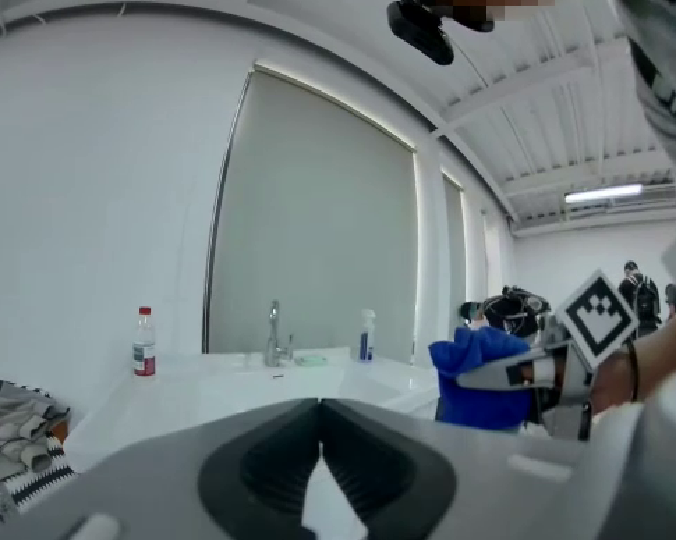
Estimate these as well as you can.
Along the viewing direction, how far away is the spot at 427,145? [feet] Round it.
=> It's about 6 ft away.
Which of the two, the spot at 298,114 or the spot at 417,162, is further from the camera?
=> The spot at 417,162 is deeper.
Is the spot at 172,270 less than 5 ft out from the lens?
=> yes
At what distance from the camera does the spot at 195,118 appear? [feet] Round it.
=> It's roughly 2 ft from the lens.
Tell me the distance from the viewpoint to the spot at 361,252. [feet] Round it.
=> It's roughly 4 ft from the lens.
Need depth of the spot at 395,294 from the camera. [feet] Round it.
=> It's about 5 ft away.
Estimate the real-world distance between the spot at 427,145 and the spot at 298,114. [feet] Round it.
=> ~4 ft
